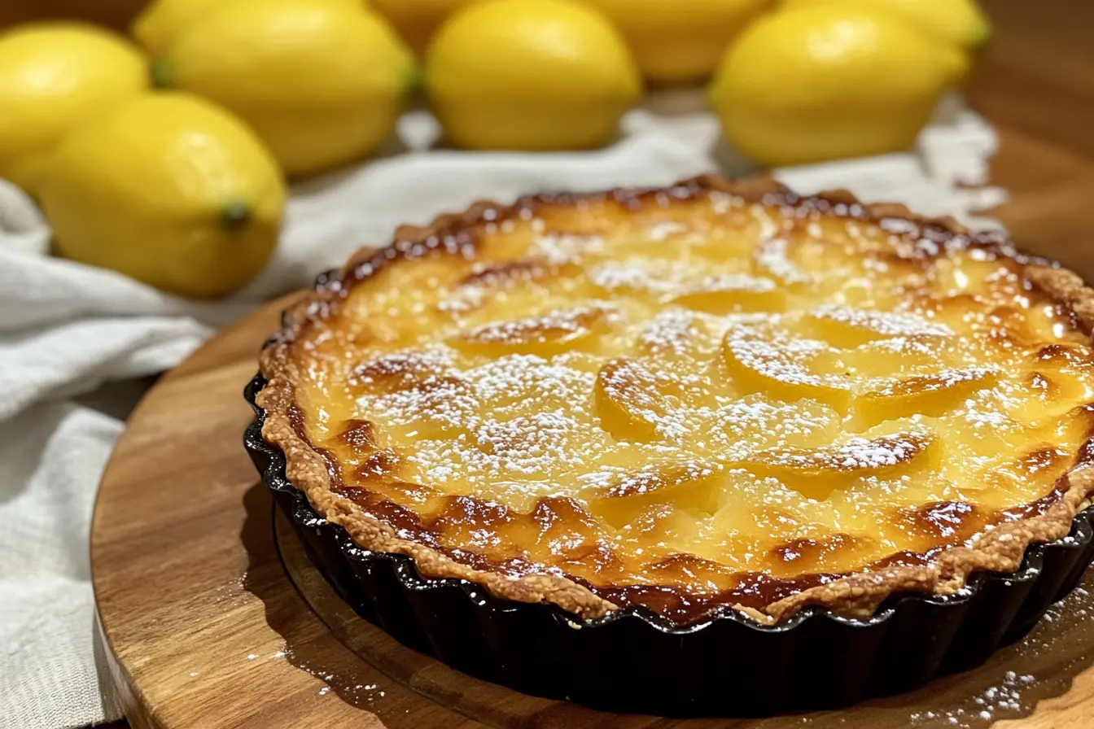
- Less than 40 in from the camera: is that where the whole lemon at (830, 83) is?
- yes
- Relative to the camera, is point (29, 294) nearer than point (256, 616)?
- no
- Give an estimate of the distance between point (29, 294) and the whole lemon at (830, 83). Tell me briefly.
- Around 10.1 in.
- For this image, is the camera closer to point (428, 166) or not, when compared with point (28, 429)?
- no
